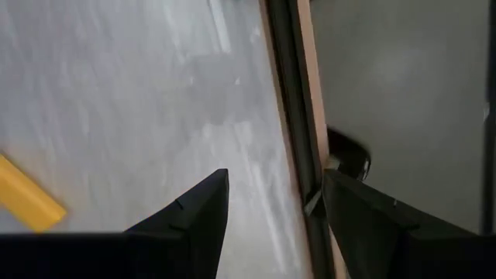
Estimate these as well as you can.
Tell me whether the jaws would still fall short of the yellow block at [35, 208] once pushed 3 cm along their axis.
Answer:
Yep
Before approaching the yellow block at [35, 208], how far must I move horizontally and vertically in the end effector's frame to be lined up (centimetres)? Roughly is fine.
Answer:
19 cm to the left, then 7 cm down
